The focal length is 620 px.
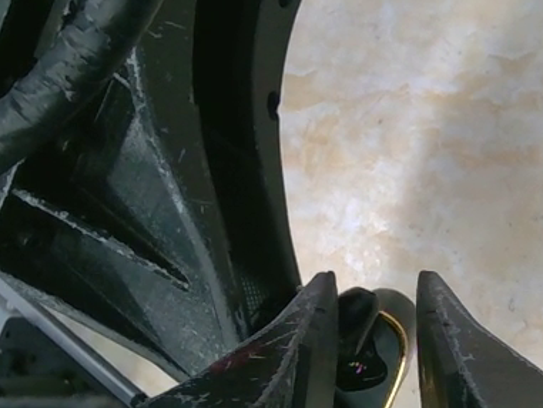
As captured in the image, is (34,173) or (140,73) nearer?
(140,73)

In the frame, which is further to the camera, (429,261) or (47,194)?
(429,261)

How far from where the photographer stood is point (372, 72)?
396 mm

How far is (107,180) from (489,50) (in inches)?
10.39

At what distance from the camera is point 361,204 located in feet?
1.266

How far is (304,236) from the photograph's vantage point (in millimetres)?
408

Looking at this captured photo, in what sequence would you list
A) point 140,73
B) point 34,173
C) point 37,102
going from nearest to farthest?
point 37,102 < point 140,73 < point 34,173

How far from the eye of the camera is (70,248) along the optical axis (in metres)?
0.175

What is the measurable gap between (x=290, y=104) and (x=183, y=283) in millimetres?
289

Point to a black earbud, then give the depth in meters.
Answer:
[364,368], 0.162 meters

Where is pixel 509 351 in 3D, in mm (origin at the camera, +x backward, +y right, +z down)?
(-90, 37, 23)

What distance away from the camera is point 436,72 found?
0.368 m

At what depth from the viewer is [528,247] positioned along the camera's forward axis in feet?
1.044

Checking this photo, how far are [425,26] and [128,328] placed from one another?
0.938ft

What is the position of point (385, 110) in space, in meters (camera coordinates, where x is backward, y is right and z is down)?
(-0.386, 0.073, -0.059)

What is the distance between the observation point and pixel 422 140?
1.203ft

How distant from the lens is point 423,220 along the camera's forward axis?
0.359m
